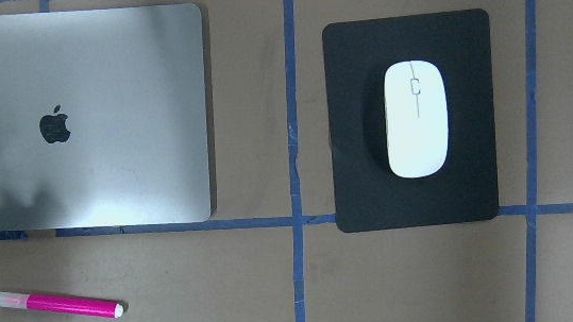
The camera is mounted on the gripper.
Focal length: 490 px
[request] If a cloth is pulled across the picture starting from the left edge, which gets covered first: the silver notebook or the mouse?
[reply] the silver notebook
[request] To get the mouse sliding away from the silver notebook, which side of it do I hit, right or left, camera view?
[reply] left
[request] A slot cut to match the width of the mouse is used for the silver notebook. Is the slot too wide or too narrow for it?
[reply] too narrow
[request] If each were laid down on its own shelf, which would need the shorter shelf, the silver notebook or the mouse?
[reply] the mouse
